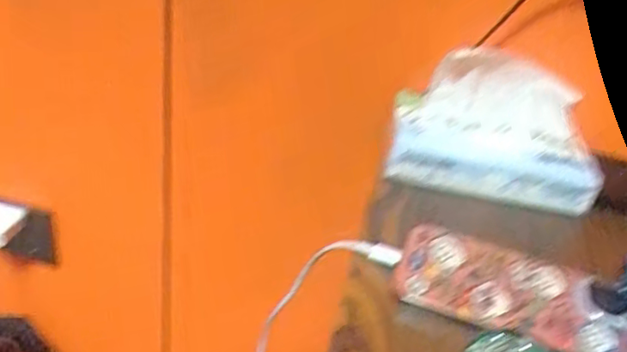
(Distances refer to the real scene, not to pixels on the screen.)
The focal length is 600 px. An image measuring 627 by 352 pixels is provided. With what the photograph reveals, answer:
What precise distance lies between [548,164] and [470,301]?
13.5 centimetres

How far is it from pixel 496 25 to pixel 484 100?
0.055m

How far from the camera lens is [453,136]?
434mm

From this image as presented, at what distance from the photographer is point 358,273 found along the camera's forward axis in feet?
1.187

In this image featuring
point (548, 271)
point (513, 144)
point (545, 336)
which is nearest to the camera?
point (545, 336)

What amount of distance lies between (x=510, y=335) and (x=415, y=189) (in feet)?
0.530

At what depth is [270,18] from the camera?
12.84 inches

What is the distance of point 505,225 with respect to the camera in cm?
44.1

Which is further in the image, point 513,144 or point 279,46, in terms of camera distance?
point 513,144

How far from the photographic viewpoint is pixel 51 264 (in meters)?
0.736

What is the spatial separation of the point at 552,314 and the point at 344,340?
0.123 meters

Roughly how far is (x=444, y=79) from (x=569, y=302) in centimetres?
17.7

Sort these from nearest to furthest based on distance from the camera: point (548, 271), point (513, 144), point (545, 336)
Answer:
point (545, 336), point (548, 271), point (513, 144)

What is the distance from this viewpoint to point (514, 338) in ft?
0.948

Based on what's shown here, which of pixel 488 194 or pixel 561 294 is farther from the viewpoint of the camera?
pixel 488 194

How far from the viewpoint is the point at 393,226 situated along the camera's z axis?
43.1 centimetres

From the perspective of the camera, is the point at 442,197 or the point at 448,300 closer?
the point at 448,300

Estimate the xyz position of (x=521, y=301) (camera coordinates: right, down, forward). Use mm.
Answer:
(121, 73, 349)

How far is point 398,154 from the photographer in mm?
429

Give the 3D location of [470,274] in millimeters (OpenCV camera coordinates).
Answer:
(94, 59, 361)

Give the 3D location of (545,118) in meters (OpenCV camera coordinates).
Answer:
(0.171, -0.043, 0.445)

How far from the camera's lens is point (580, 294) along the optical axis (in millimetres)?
359

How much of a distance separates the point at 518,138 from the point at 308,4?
192 millimetres
